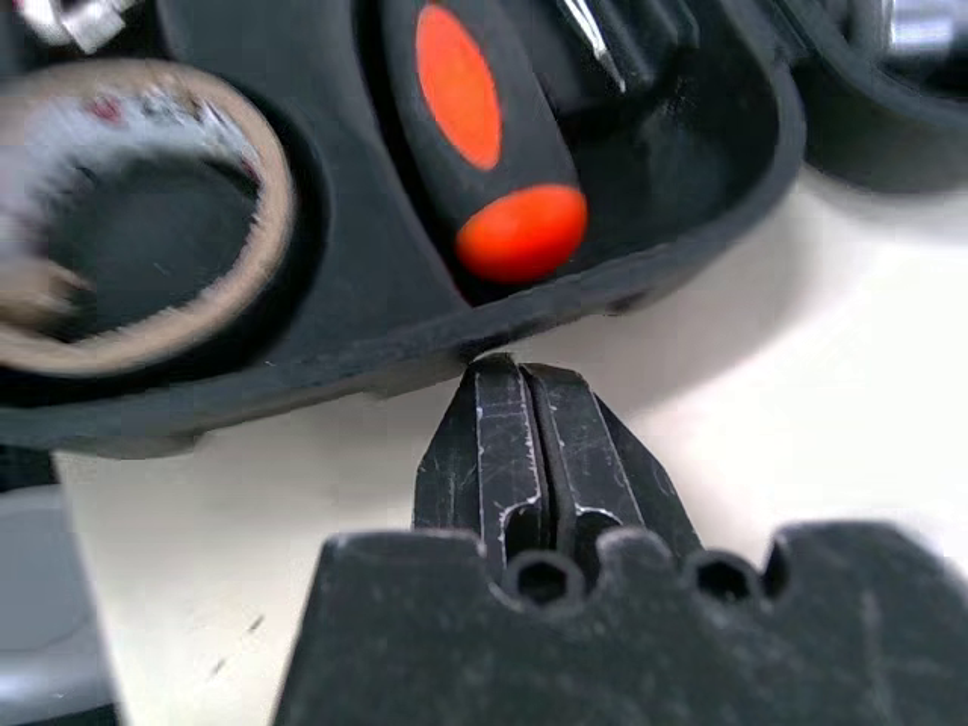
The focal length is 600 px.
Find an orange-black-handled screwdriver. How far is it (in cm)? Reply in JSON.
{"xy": [489, 150], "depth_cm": 10.1}
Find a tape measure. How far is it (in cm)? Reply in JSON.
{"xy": [156, 117], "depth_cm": 11.3}
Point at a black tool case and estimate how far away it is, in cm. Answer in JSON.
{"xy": [744, 83], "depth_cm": 10.9}
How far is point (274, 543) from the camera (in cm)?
10.7
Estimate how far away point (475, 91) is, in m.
0.103
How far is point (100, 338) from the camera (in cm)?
10.4
